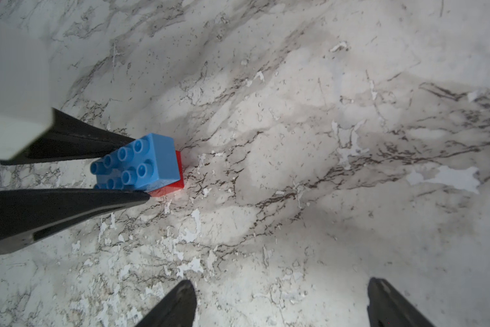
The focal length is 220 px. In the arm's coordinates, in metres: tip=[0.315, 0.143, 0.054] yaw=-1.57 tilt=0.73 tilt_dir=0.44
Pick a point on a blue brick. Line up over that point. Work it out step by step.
Blue brick: at (143, 164)
Going straight down, the gripper lands at: (305, 268)
Gap right in the image ≈ -0.099 m
Gap up in the image ≈ 0.062 m
Image right, in the arm's axes = (cos(yaw), sin(yaw)) = (cos(-1.57), sin(-1.57)) = (0.001, -1.000)
Image up, in the arm's axes = (-sin(yaw), cos(yaw)) = (1.000, 0.001)
Move = gap right × image right + gap up × image up = -0.099 × (0.001, -1.000) + 0.062 × (1.000, 0.001) = (0.062, 0.099) m
Goal = tip + move = (0.315, 0.143) + (0.062, 0.099) = (0.377, 0.242) m
Distance to move = √(0.062² + 0.099²) = 0.117 m
Lined up to begin with (within 0.02 m)? 0.117 ≥ 0.02, so no
